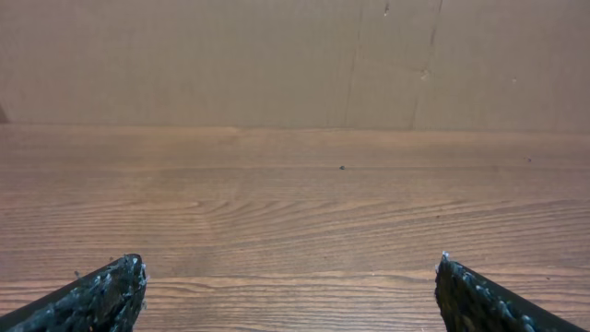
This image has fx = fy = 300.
Q: How far off is the spot at column 514, row 239 from whoever took this picture?
A: 36.1 centimetres
Q: The spot at column 253, row 78 is further than the spot at column 422, row 195 by how much?
A: 14.7 centimetres
Q: What distance is there between the spot at column 253, row 78 and the spot at column 101, row 283?
A: 54.3 centimetres
Q: How far away from the viewer does the spot at column 101, row 283 sit?
A: 7.4 centimetres
Q: At what distance from the camera does the spot at column 289, row 99 appear?
A: 60.3 centimetres
Q: Using depth, how far is the spot at column 422, row 195 from the spot at column 130, row 221?
A: 39.0 centimetres
